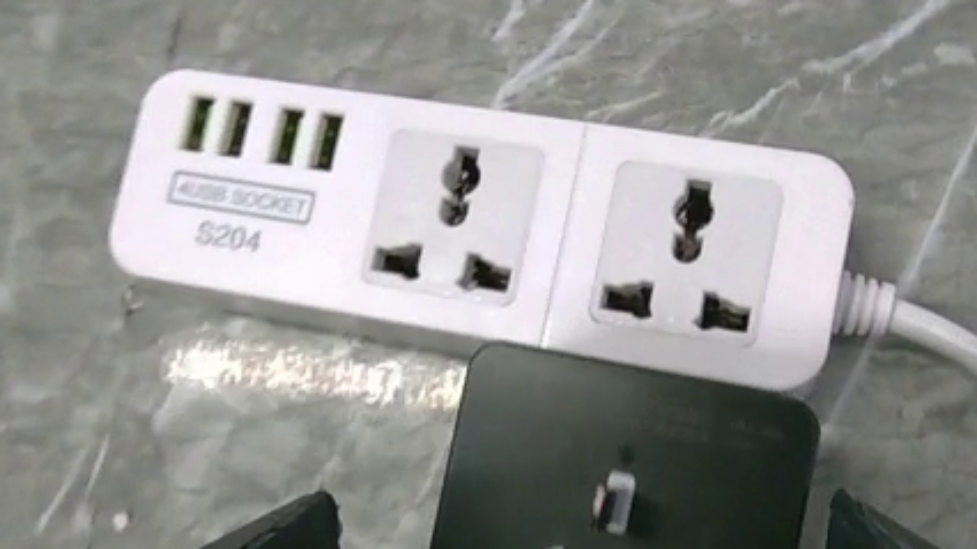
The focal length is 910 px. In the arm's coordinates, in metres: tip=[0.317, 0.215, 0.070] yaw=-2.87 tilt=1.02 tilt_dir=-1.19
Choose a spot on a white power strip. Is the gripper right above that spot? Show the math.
White power strip: pixel (385, 217)
Going straight down, the gripper lands at: (599, 522)
Error right in the image ≈ -0.048 m
Error up in the image ≈ 0.064 m
Image right, in the arm's axes = (cos(yaw), sin(yaw)) = (cos(-2.87), sin(-2.87)) = (-0.963, -0.268)
Image up, in the arm's axes = (-sin(yaw), cos(yaw)) = (0.268, -0.963)
Move = error right * image right + error up * image up = -0.048 * (-0.963, -0.268) + 0.064 * (0.268, -0.963) = (0.063, -0.049) m
New position = tip + move = (0.317, 0.215) + (0.063, -0.049) = (0.380, 0.166) m
Length of the move = sqrt(0.063^2 + (-0.049)^2) = 0.080 m
Lined up (within 0.02 m)? 0.080 >= 0.02, so no
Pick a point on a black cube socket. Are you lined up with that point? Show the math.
Black cube socket: pixel (716, 458)
Going straight down, the gripper lands at: (599, 522)
Error right in the image ≈ 0.022 m
Error up in the image ≈ 0.013 m
Image right, in the arm's axes = (cos(yaw), sin(yaw)) = (cos(-2.87), sin(-2.87)) = (-0.963, -0.268)
Image up, in the arm's axes = (-sin(yaw), cos(yaw)) = (0.268, -0.963)
Move = error right * image right + error up * image up = 0.022 * (-0.963, -0.268) + 0.013 * (0.268, -0.963) = (-0.018, -0.018) m
New position = tip + move = (0.317, 0.215) + (-0.018, -0.018) = (0.299, 0.197) m
Length of the move = sqrt((-0.018)^2 + (-0.018)^2) = 0.025 m
Lined up (within 0.02 m)? 0.025 >= 0.02, so no
